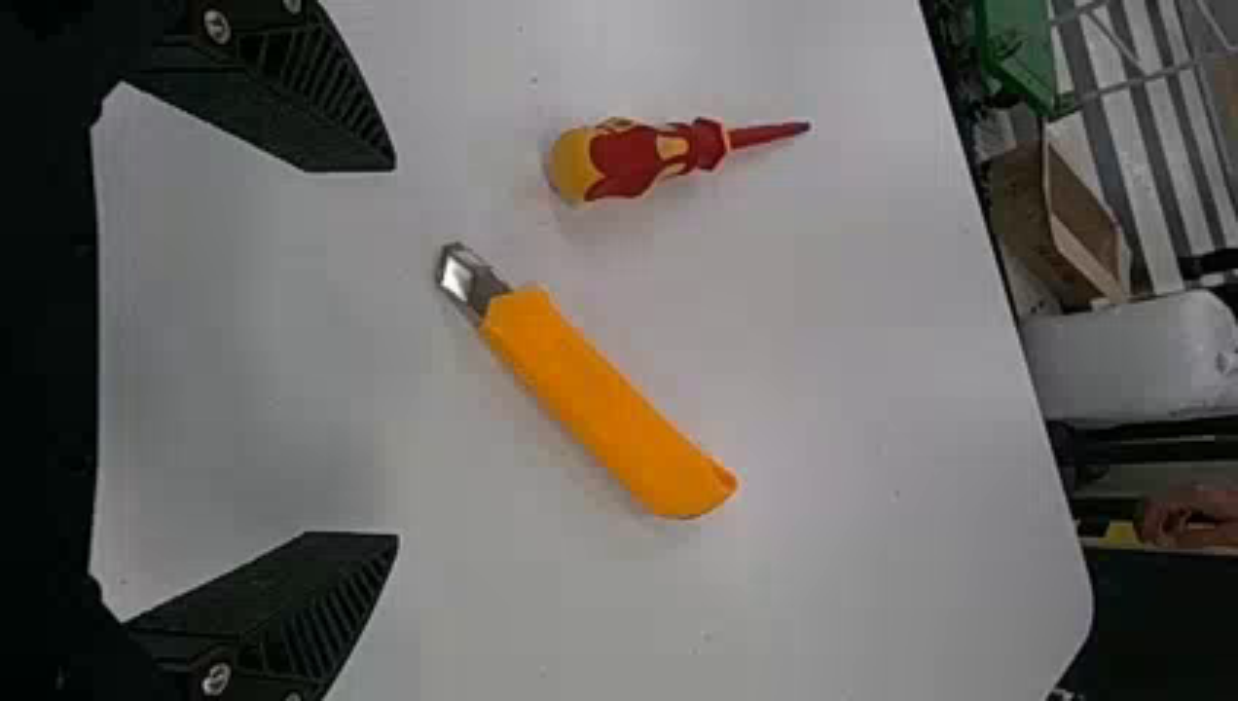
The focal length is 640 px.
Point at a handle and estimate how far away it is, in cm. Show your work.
Pixel: (675, 480)
Endpoints: (494, 300), (708, 511)
Size in the image = sqrt((708 - 494)^2 + (511 - 300)^2) = 301 px
Real size: about 11.9 cm
Depth = focal length * real size / size in the image = 640 * 11.9 / 301 = 25.3 cm
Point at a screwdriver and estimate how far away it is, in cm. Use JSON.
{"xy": [617, 156], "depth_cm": 24.9}
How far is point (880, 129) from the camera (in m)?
0.440
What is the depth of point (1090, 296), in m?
2.402
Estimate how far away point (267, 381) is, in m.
0.193
